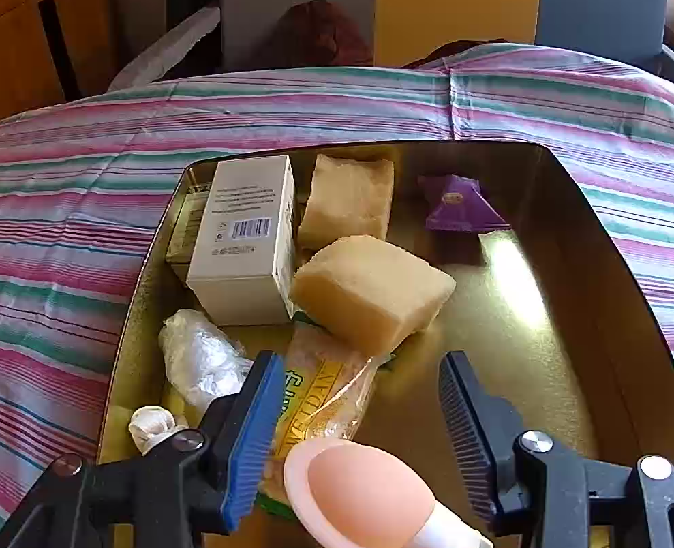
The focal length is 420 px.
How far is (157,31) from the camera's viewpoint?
44.15 inches

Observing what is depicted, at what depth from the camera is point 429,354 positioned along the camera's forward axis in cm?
23.6

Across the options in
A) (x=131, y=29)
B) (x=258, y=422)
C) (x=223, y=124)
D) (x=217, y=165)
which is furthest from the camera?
(x=131, y=29)

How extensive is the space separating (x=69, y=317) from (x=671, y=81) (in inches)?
47.59

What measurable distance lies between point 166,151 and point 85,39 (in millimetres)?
950

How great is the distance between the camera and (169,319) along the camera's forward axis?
0.221 m

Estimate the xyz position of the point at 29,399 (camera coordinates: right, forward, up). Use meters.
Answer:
(-0.210, 0.220, -0.088)

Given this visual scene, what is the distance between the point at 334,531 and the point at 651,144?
51.8 centimetres

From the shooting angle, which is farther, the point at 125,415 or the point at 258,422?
the point at 125,415

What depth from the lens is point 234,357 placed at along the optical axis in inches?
8.12

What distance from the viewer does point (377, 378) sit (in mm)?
228

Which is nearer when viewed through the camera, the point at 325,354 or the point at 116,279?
the point at 325,354

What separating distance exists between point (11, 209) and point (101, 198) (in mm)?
136

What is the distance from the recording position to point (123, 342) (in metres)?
0.190

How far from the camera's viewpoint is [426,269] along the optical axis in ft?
0.735

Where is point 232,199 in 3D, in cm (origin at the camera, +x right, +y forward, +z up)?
(-6.3, 24.4, 4.4)

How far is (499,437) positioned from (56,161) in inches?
20.61

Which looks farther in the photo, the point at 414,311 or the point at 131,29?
the point at 131,29

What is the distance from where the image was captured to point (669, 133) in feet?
1.245

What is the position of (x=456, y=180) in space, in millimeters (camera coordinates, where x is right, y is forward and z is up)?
(80, 270, 63)

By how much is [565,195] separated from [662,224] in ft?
0.491

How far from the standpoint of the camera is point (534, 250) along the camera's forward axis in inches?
11.00

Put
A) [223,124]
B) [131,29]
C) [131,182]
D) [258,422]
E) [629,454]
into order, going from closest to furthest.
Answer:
[258,422]
[629,454]
[131,182]
[223,124]
[131,29]
